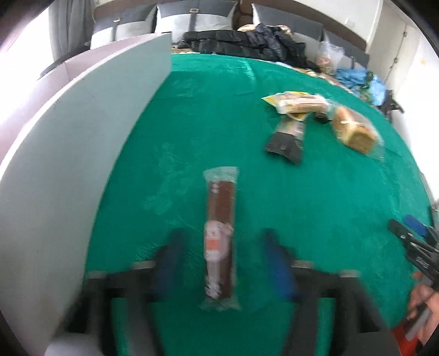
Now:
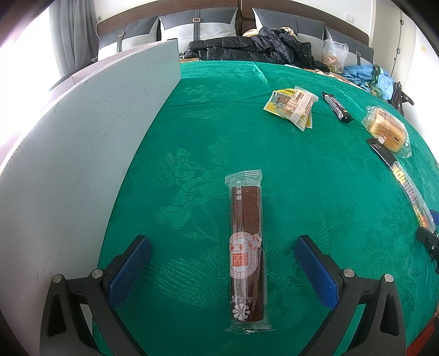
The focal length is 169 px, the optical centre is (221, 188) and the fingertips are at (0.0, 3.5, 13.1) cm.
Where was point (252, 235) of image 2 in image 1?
[224, 224]
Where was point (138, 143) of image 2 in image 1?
[127, 134]
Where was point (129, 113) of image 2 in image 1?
[120, 107]
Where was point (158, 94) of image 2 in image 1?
[148, 87]
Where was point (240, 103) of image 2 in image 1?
[225, 100]
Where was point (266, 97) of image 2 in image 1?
[251, 95]
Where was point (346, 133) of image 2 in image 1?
[324, 135]
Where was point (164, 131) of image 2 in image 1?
[151, 123]
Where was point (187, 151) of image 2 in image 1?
[171, 145]
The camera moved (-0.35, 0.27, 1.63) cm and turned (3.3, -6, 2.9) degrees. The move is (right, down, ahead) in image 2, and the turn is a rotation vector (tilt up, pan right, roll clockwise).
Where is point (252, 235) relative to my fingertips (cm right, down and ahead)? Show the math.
Same point in image 1: (224, 224)
Lens distortion: small
With the camera's turn undone = (224, 224) rotated by (-3.3, 6, -2.9) degrees = (244, 234)
Disparity in x = 244 − 252 = -8 px, too small to triangulate
Depth ≈ 10.0 cm
Right of the camera = (x − centre x) × depth / focal length = (252 − 221) × 10.0 / 169 = 1.8 cm
Down from the camera = (y − centre y) × depth / focal length = (235 − 188) × 10.0 / 169 = 2.8 cm
Offset = (right, down, depth) − fingertips = (1.8, 2.8, 10.0) − (0.0, 3.5, 13.1) = (1.8, -0.7, -3.1) cm
Between the fingers? maybe
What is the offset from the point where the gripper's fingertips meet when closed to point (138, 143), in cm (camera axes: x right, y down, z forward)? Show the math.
Same point in image 1: (127, 134)
Lens distortion: too large to triangulate
Depth ≈ 17.1 cm
Right of the camera ≈ -9.4 cm
Down from the camera ≈ -5.1 cm
Offset = (right, down, depth) − fingertips = (-9.4, -5.1, 17.1) − (0.0, 3.5, 13.1) = (-9.4, -8.6, 4.0) cm
Between the fingers? no
